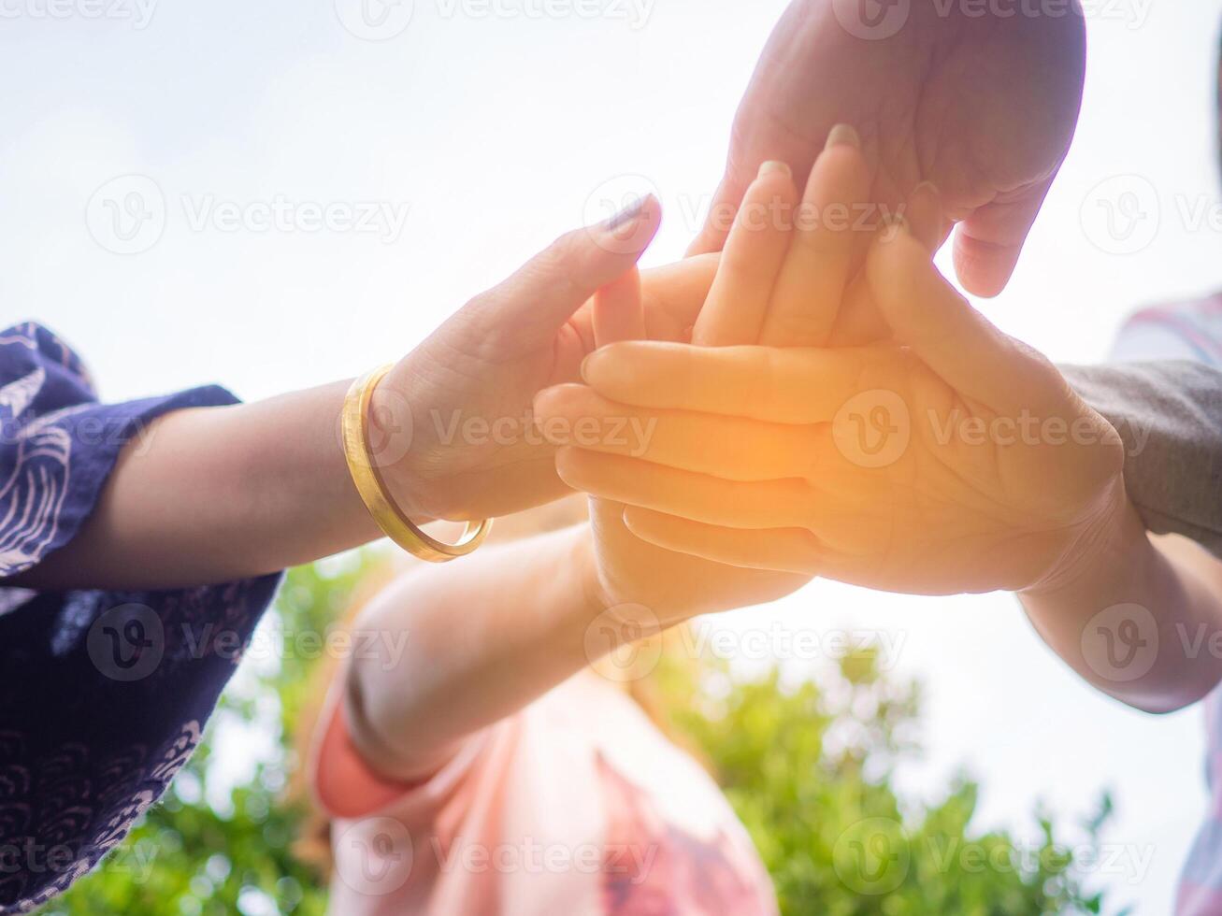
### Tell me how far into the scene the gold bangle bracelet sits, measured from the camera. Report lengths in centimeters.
roughly 31.0cm

